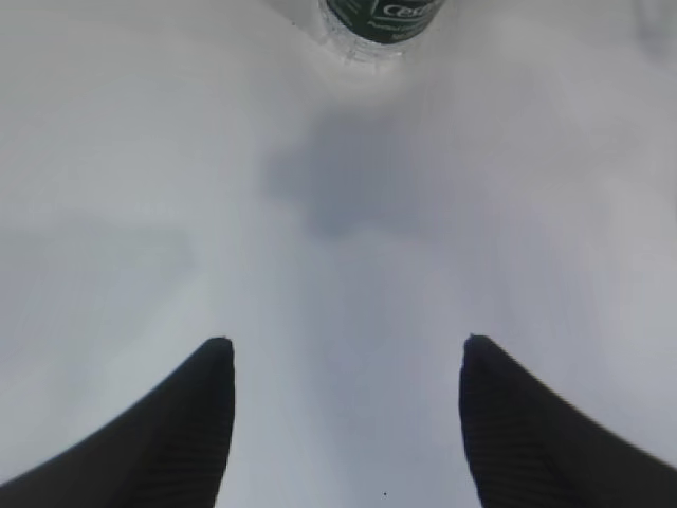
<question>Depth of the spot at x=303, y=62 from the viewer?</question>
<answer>24.3 cm</answer>
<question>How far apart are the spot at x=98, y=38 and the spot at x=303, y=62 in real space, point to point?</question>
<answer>8.9 cm</answer>
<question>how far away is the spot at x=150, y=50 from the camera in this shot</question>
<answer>23.1 cm</answer>
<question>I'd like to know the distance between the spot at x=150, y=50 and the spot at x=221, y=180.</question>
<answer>6.4 cm</answer>
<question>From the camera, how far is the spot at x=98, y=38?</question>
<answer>22.8 cm</answer>
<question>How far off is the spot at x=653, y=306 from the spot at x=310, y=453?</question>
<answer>18.8 cm</answer>
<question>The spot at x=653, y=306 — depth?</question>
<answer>27.0 cm</answer>
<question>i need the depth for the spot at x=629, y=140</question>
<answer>27.2 cm</answer>
